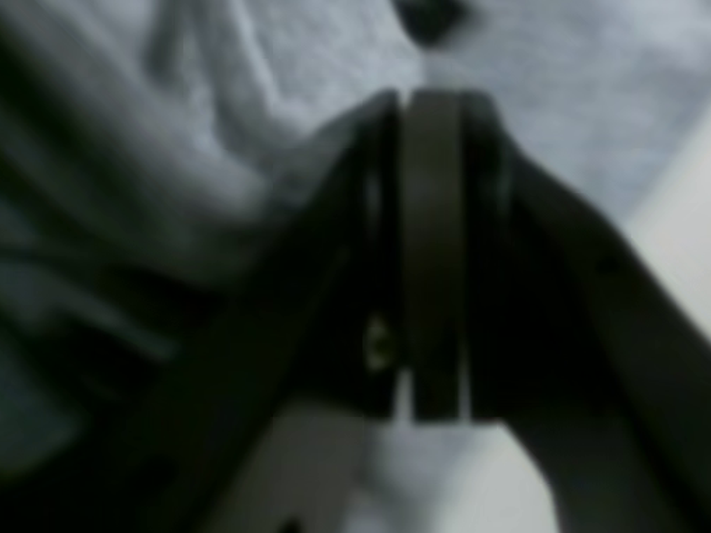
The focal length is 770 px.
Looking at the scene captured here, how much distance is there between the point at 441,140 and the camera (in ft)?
0.32

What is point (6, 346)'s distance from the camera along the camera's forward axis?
0.14 meters

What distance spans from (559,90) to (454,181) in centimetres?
4.0

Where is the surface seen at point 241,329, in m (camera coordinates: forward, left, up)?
(0.078, 0.011, -0.006)

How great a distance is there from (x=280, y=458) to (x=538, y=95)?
78 millimetres

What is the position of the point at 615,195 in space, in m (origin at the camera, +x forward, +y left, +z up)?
(0.129, -0.045, 0.012)

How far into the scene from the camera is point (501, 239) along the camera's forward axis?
94 mm

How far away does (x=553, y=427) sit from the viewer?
86 millimetres

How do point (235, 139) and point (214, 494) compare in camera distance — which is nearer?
point (214, 494)

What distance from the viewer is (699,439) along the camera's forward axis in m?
0.06

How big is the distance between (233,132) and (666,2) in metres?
0.07

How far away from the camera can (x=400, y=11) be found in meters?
0.12

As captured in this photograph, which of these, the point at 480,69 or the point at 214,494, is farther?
the point at 480,69

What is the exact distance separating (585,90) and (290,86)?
49 millimetres

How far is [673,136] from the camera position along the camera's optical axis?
5.04 inches

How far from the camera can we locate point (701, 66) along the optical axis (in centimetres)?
12.5

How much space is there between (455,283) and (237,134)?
0.133 feet

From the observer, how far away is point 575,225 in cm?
8.7

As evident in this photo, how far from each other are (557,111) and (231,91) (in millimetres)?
52

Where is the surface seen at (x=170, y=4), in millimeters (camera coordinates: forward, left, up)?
(115, 27, 39)
